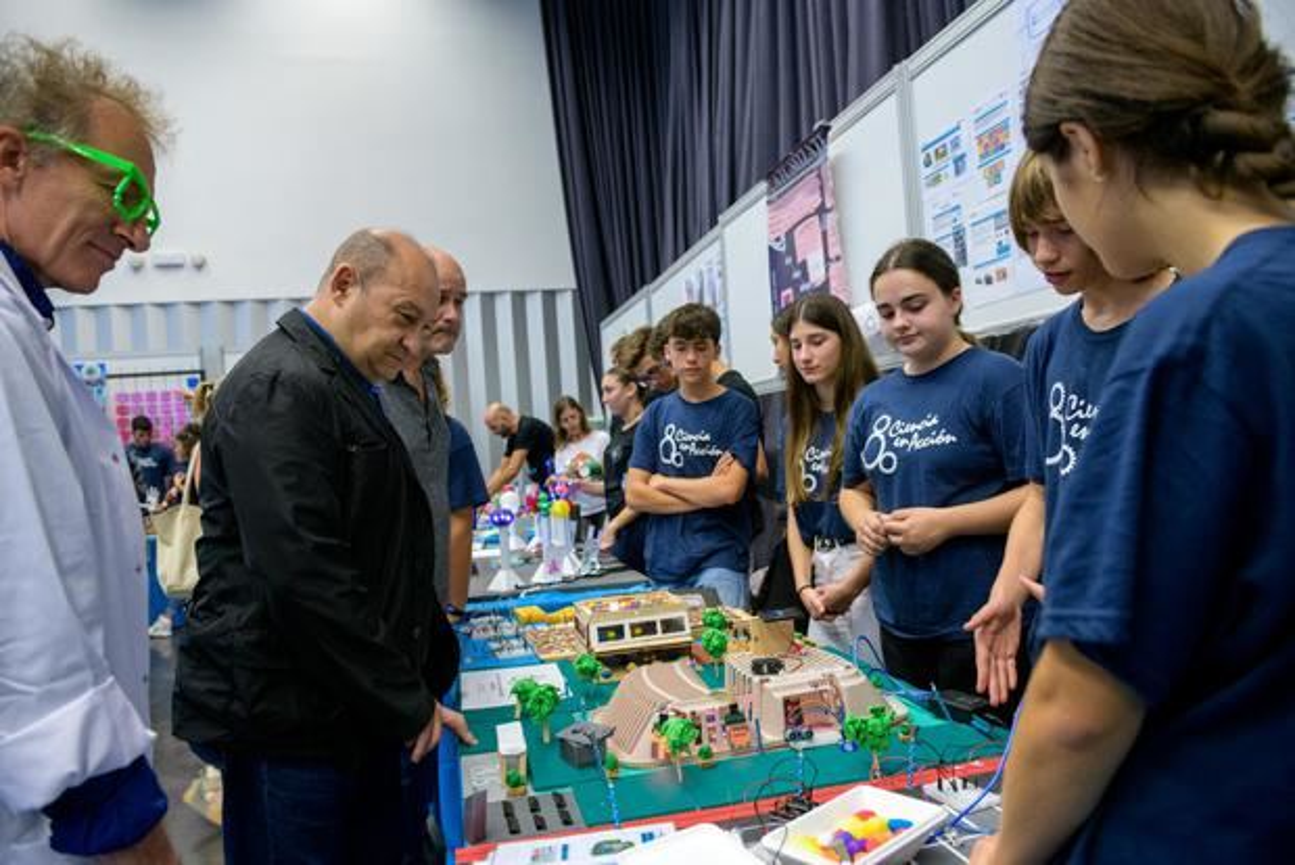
- Report the longest visible dimension of the cardboard diorama model at 744,700. Use a full sentence.
- The longest measurement of the cardboard diorama model at 744,700 is around 0.38 m.
- How long is the black jacket at 308,565 from one end to the other? Use a full sentence.
- The estimated length of the black jacket at 308,565 is 0.60 m.
- Which has more distance from the camera: the black jacket at 308,565 or the person in background at 437,485? Use a full sentence.
- Between the person in background at 437,485 and the black jacket at 308,565, the greater distance from the camera belongs to the person in background.
